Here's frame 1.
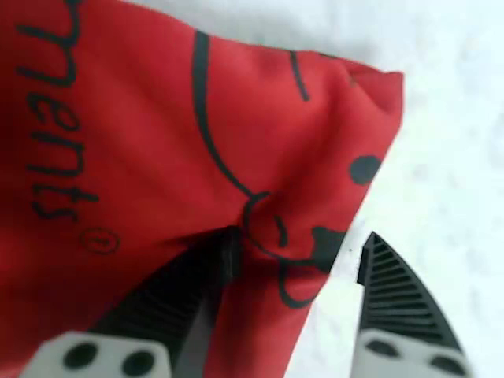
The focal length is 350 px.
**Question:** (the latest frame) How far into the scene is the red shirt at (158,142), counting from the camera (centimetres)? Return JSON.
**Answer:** {"value_cm": 10.6}

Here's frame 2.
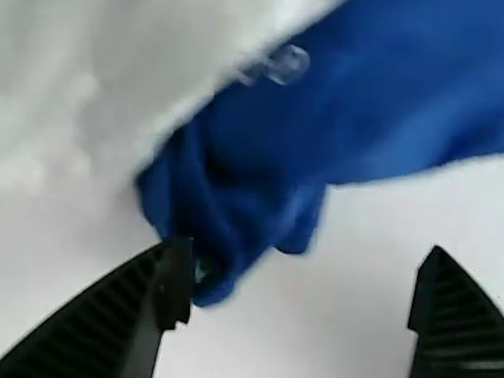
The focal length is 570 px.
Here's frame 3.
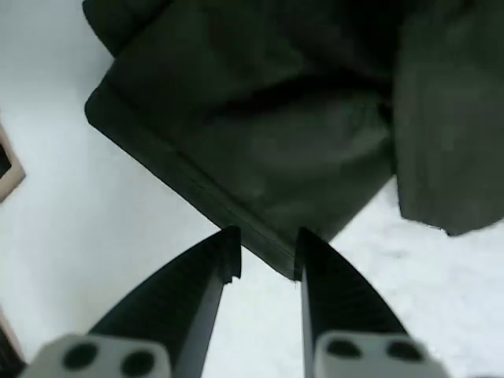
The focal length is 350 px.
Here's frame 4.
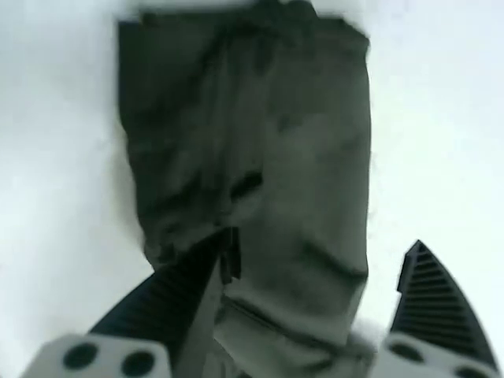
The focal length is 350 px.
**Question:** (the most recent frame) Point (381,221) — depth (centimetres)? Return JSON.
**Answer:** {"value_cm": 24.2}

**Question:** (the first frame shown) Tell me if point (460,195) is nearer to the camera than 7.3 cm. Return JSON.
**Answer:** {"value": false}

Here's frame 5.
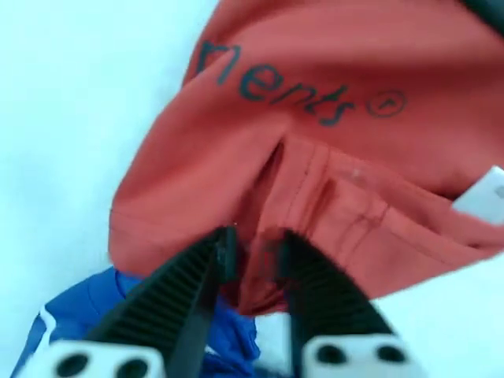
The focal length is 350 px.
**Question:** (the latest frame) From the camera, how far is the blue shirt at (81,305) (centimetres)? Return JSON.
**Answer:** {"value_cm": 17.3}

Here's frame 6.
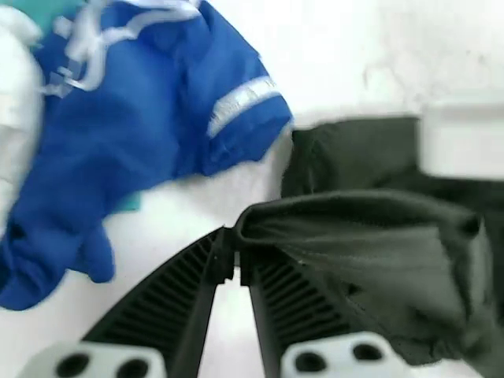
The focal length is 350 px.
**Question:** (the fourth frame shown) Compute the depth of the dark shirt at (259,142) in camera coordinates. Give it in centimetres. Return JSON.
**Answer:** {"value_cm": 21.7}

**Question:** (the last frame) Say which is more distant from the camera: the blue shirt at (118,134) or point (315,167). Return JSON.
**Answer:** {"value": "point (315,167)"}

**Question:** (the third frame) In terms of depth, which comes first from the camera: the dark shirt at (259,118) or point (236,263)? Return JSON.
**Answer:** {"value": "point (236,263)"}

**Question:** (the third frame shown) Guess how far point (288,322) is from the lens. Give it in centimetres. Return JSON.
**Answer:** {"value_cm": 22.7}

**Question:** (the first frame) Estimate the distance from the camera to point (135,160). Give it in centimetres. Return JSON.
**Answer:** {"value_cm": 10.8}

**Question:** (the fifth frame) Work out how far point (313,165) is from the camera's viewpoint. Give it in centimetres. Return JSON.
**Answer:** {"value_cm": 13.0}

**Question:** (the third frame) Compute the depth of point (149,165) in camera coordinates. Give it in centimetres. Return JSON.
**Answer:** {"value_cm": 17.7}

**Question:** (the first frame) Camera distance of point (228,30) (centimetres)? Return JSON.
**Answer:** {"value_cm": 9.9}

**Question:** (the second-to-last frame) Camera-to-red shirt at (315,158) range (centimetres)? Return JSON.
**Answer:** {"value_cm": 13.0}

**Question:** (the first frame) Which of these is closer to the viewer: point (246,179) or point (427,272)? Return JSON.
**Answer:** {"value": "point (246,179)"}

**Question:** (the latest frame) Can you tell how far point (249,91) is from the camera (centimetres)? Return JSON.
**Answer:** {"value_cm": 21.8}

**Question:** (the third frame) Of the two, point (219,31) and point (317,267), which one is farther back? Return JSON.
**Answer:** {"value": "point (219,31)"}

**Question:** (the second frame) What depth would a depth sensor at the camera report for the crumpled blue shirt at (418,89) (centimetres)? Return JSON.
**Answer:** {"value_cm": 14.9}

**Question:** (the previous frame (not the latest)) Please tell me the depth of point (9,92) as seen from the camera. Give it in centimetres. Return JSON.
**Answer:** {"value_cm": 15.1}

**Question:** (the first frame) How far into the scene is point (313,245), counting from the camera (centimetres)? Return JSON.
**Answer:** {"value_cm": 11.6}

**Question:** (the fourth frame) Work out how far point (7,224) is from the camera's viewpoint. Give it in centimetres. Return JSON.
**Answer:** {"value_cm": 21.8}

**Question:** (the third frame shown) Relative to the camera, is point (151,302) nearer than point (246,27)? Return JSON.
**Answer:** {"value": true}

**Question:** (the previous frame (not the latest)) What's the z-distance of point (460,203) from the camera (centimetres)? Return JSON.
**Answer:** {"value_cm": 13.4}

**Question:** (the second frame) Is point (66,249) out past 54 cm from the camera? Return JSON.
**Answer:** {"value": false}

